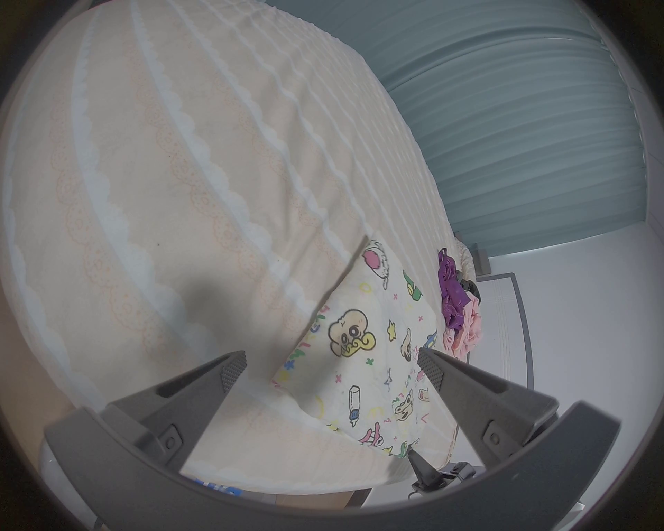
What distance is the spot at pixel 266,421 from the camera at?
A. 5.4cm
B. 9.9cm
B. 9.9cm
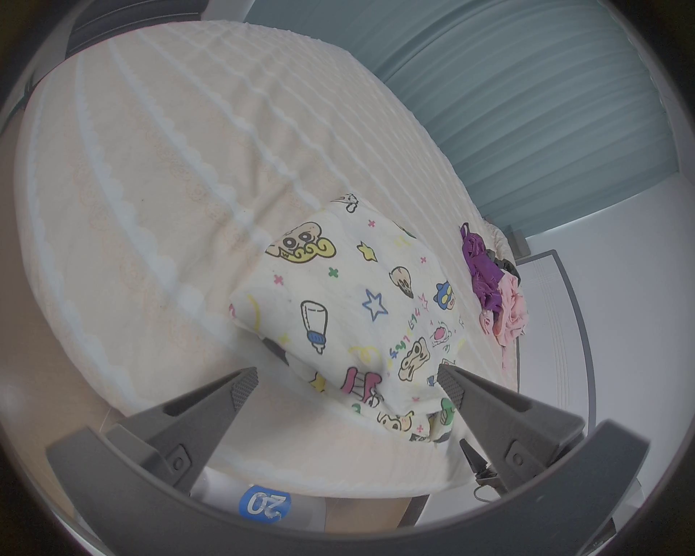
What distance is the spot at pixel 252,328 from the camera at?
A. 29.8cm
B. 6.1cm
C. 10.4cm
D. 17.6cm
C. 10.4cm
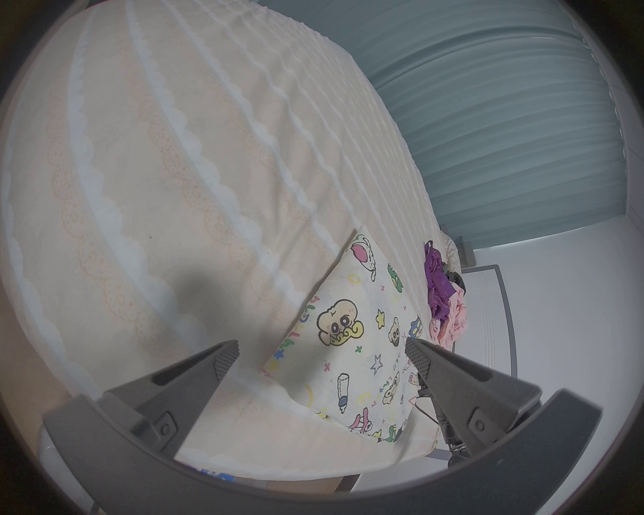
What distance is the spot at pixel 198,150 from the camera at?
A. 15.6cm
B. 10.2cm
B. 10.2cm
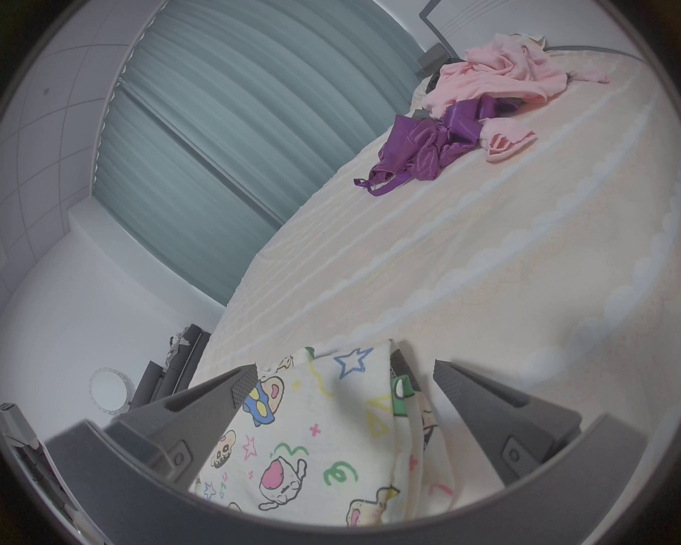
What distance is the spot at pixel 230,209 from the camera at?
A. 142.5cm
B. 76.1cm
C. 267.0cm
A. 142.5cm
